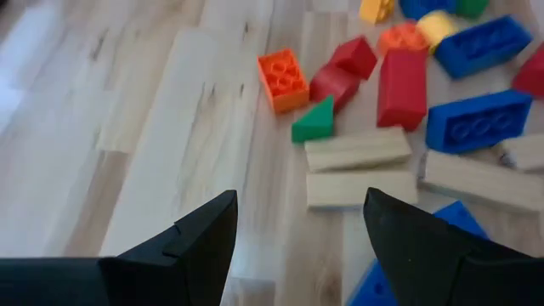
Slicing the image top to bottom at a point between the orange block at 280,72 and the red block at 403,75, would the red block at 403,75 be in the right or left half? Right.
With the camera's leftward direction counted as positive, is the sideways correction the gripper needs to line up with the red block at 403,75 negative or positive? Negative.
